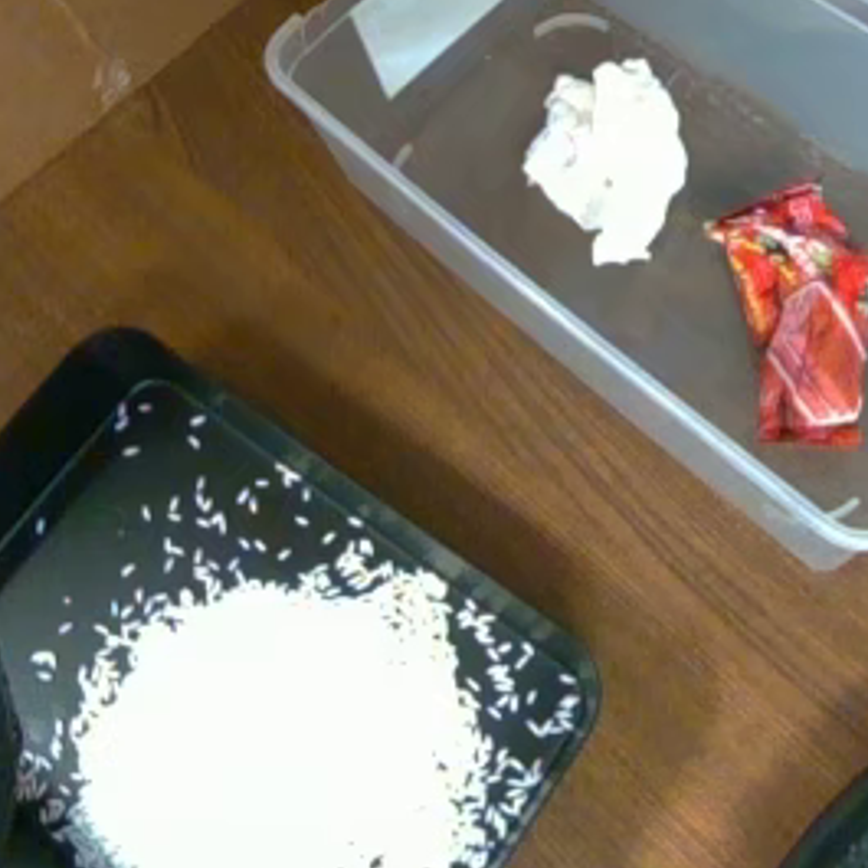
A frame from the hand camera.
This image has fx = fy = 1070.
If the red wrapper at (794, 260) and the white tissue at (607, 162) were swept rightward together in the camera's view, which of the white tissue at (607, 162) or the red wrapper at (794, 260) would be at the back, liable to be bumped from behind?
the white tissue
After rotating the image 360 degrees, does the red wrapper at (794, 260) appear to the left of the white tissue at (607, 162)?
no
